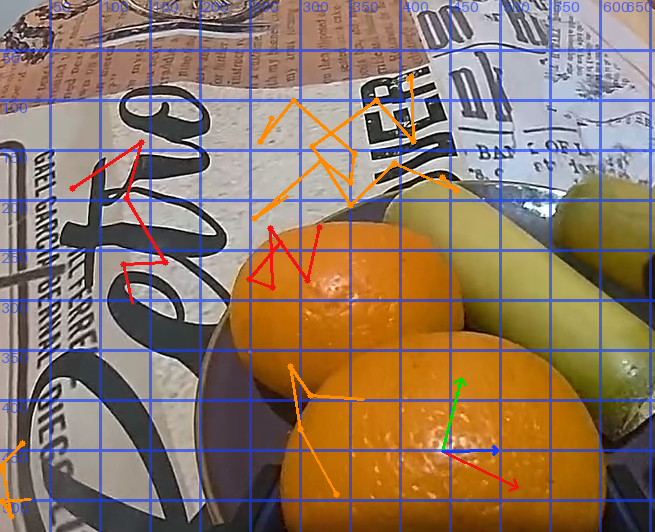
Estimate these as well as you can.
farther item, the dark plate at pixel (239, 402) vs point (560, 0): Point (560, 0).
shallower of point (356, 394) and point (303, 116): Point (356, 394).
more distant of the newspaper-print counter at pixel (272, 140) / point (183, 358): The newspaper-print counter at pixel (272, 140).
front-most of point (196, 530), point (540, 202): Point (196, 530).
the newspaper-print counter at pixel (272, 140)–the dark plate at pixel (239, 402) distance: 16.0 cm.
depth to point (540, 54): 29.6 cm.
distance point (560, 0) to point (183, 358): 34.5 cm.
